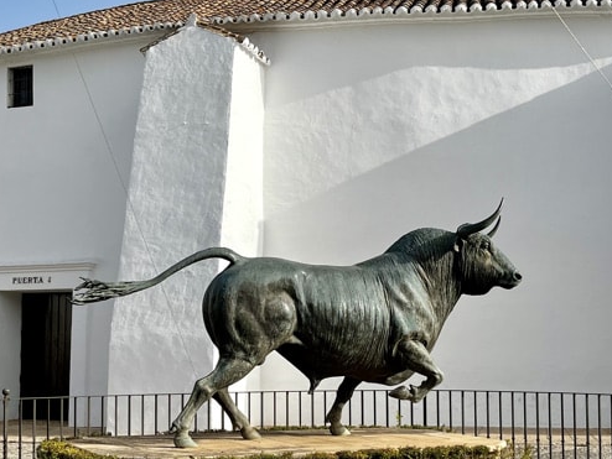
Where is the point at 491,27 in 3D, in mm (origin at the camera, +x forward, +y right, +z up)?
(13898, 2962, 3199)

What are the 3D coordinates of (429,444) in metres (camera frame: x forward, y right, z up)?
(4.91, 0.72, -1.26)

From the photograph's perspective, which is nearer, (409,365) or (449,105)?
(409,365)

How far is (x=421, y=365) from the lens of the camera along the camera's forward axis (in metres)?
5.25

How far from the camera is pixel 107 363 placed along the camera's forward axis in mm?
13923

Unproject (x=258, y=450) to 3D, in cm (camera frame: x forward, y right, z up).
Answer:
(477, -27, -125)

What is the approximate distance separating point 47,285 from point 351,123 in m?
5.81

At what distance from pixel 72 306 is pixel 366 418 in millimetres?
5591

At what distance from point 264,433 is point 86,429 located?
8.13m

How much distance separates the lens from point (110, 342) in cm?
1289

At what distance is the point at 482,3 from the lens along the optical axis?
14.0 meters

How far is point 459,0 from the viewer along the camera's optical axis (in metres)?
14.2

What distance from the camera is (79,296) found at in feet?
17.3

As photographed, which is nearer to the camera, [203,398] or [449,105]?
[203,398]

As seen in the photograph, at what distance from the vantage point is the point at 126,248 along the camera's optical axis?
43.9 feet

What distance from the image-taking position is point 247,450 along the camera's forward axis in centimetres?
477

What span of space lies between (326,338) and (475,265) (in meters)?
1.08

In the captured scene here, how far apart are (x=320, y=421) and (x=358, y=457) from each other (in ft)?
29.6

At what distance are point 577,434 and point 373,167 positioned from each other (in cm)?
523

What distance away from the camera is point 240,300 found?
5027 mm

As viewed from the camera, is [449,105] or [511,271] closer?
[511,271]
